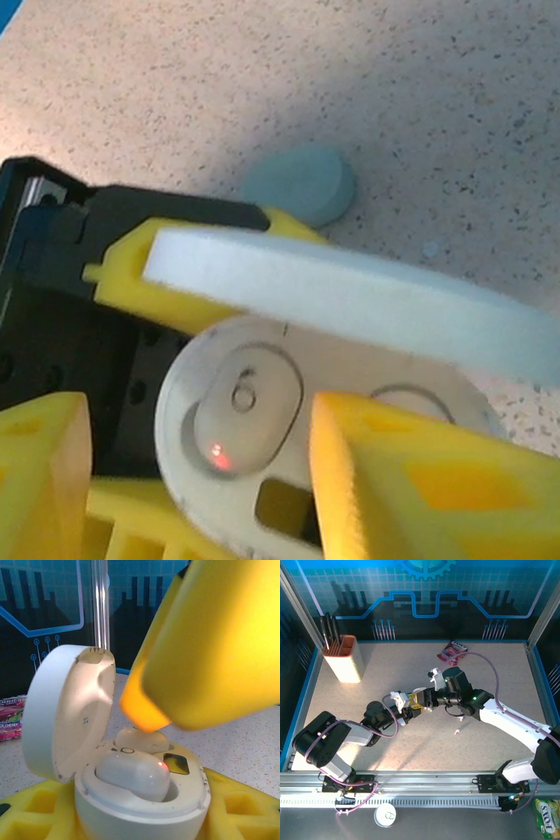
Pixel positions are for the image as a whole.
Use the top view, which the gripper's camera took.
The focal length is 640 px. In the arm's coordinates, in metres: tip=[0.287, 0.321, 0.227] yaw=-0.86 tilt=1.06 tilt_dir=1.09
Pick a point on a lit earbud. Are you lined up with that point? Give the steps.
Lit earbud: at (237, 417)
Going straight down, the gripper lands at: (257, 437)
Gap right in the picture: about -0.003 m
Gap up in the picture: about 0.004 m
Picture right, in the arm's axes = (cos(yaw), sin(yaw)) = (cos(-0.86), sin(-0.86)) = (0.652, -0.758)
Picture up, in the arm's axes = (-sin(yaw), cos(yaw)) = (0.758, 0.652)
Move = gap right * picture right + gap up * picture up = -0.003 * (0.652, -0.758) + 0.004 * (0.758, 0.652) = (0.001, 0.005) m
New position = tip + move = (0.287, 0.321) + (0.001, 0.005) = (0.288, 0.326) m
Length of the move = sqrt(0.001^2 + 0.005^2) = 0.005 m
Lined up (within 0.02 m)? 0.005 < 0.02, so yes
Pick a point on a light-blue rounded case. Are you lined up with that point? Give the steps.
Light-blue rounded case: at (301, 183)
Going straight down, the gripper lands at: (257, 437)
Gap right in the picture: about -0.059 m (as if seen from straight overhead; perspective puts the point's pixel right of the landing spot)
Gap up in the picture: about 0.141 m
Picture right, in the arm's axes = (cos(yaw), sin(yaw)) = (cos(-0.86), sin(-0.86)) = (0.652, -0.758)
Picture up, in the arm's axes = (-sin(yaw), cos(yaw)) = (0.758, 0.652)
Move = gap right * picture right + gap up * picture up = -0.059 * (0.652, -0.758) + 0.141 * (0.758, 0.652) = (0.068, 0.137) m
New position = tip + move = (0.287, 0.321) + (0.068, 0.137) = (0.355, 0.458) m
Length of the move = sqrt(0.068^2 + 0.137^2) = 0.153 m
Lined up (within 0.02 m)? 0.153 >= 0.02, so no
